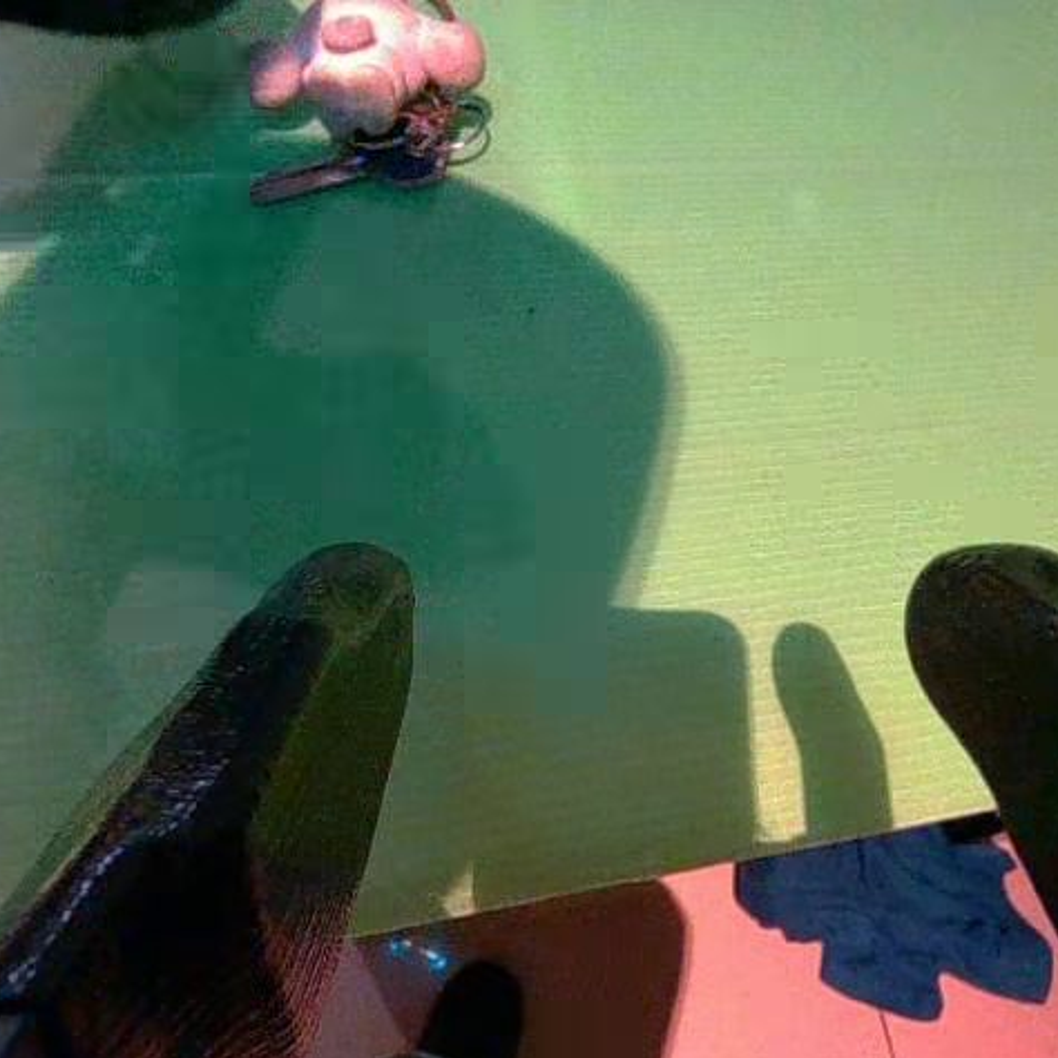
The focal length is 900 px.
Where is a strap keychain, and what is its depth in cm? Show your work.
Location: (347, 56)
Edge pixels: (260, 102), (487, 102)
Apparent size = 487 - 260 = 227 px
Physical size ~ 5.5 cm
Distance from the camera = focal length * physical size / apparent size = 900 * 5.5 / 227 = 21.8 cm
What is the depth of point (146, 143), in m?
0.204
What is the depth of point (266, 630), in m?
0.078
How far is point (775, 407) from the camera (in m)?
0.204
